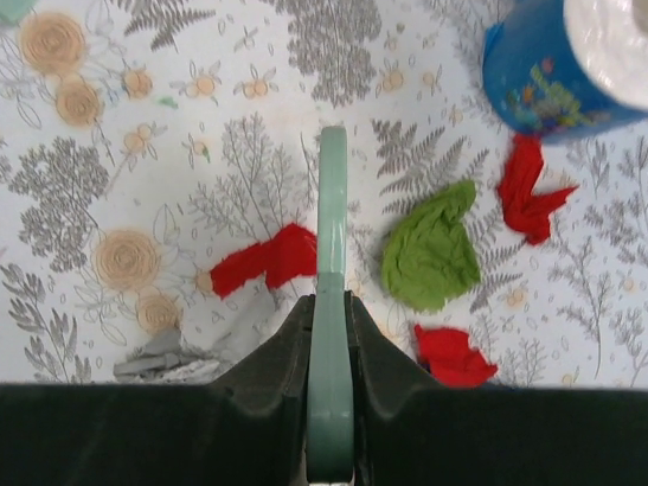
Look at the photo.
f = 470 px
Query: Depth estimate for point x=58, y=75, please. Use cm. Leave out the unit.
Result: 30.3
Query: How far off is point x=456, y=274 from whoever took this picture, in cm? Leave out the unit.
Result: 32.5
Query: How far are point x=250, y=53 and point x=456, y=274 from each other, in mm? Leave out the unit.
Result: 208
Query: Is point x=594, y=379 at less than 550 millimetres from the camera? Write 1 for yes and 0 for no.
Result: 1
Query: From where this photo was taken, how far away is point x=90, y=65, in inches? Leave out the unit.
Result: 12.0
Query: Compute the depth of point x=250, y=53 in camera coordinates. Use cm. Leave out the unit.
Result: 31.8
